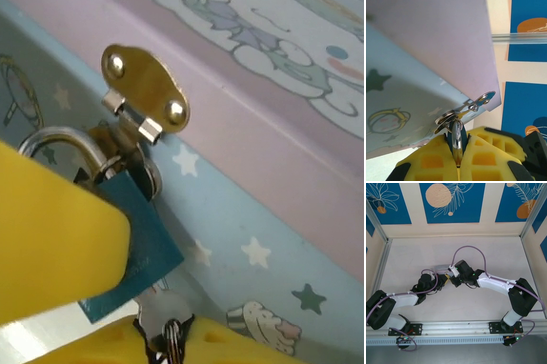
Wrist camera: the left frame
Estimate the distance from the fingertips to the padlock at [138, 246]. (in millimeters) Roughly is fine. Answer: 27
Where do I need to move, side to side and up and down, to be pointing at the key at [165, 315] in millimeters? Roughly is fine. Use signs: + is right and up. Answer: (-1, 9)
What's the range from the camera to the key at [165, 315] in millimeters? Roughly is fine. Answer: 88
